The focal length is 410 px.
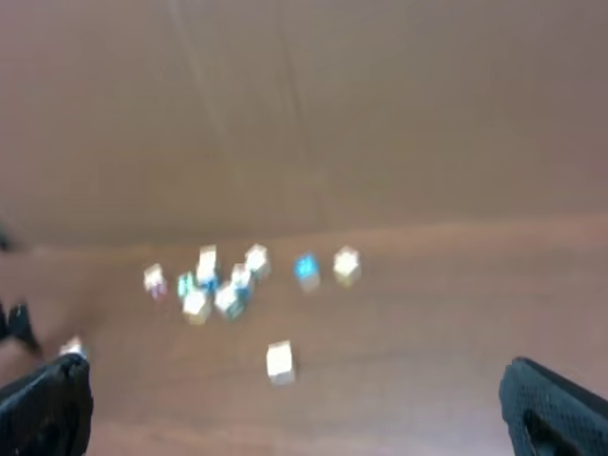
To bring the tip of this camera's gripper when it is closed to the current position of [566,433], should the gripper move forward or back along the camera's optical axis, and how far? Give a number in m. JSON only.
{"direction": "back", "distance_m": 0.022}

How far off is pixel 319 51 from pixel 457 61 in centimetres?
18.4

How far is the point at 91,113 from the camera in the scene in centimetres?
70.0

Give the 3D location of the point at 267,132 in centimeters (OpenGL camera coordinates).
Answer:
(-5.7, 15.3, -65.6)

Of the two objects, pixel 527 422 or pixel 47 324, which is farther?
pixel 47 324

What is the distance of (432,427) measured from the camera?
0.44 m

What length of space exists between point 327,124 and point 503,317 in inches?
14.40

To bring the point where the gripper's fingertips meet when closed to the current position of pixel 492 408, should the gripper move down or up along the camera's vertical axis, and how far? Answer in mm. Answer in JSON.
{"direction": "down", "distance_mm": 162}

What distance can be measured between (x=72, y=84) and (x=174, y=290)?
1.252ft

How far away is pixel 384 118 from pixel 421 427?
412 mm

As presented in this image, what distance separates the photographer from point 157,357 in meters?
0.61

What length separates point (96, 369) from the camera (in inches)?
24.66

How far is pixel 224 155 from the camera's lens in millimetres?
700

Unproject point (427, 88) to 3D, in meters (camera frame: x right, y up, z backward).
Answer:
(0.171, 0.194, -0.566)

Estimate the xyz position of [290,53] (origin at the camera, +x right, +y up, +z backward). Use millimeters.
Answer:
(-18, 242, -569)

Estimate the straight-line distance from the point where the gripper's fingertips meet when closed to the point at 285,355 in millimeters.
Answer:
453

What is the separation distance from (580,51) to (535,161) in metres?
0.16

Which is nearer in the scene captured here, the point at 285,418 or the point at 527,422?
the point at 527,422

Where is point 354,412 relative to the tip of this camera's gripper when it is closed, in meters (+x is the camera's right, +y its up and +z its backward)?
(0.058, -0.180, -0.383)

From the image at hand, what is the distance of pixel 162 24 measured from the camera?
576mm

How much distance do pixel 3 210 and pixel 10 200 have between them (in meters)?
0.05

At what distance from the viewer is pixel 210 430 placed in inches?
19.83

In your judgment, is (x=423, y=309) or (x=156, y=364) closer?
(x=423, y=309)

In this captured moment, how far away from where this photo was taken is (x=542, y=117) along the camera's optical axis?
56.4 centimetres

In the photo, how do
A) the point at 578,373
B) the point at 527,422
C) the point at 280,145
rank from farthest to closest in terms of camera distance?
the point at 280,145 → the point at 578,373 → the point at 527,422

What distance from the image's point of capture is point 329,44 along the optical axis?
552mm

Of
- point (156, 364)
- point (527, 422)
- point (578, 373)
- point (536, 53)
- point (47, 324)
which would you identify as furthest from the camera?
point (47, 324)
